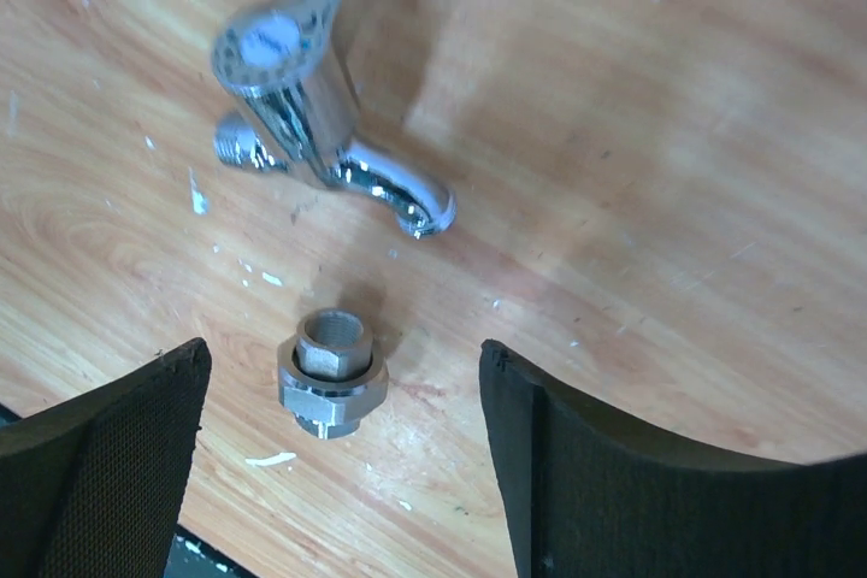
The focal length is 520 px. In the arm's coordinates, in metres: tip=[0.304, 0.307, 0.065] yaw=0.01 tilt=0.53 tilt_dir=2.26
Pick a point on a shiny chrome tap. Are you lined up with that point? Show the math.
Shiny chrome tap: at (290, 135)
Where the gripper would land: (396, 283)
Gap right in the image ≈ -0.015 m
Gap up in the image ≈ 0.060 m
Image right, in the arm's axes = (cos(yaw), sin(yaw)) = (cos(0.01), sin(0.01)) = (1.000, 0.010)
Image up, in the arm's axes = (-sin(yaw), cos(yaw)) = (-0.010, 1.000)
Move = gap right × image right + gap up × image up = -0.015 × (1.000, 0.010) + 0.060 × (-0.010, 1.000) = (-0.016, 0.060) m
Goal = tip + move = (0.304, 0.307) + (-0.016, 0.060) = (0.288, 0.367) m
Length of the move = √((-0.016)² + 0.060²) = 0.062 m
Lined up (within 0.02 m)? 0.062 ≥ 0.02, so no
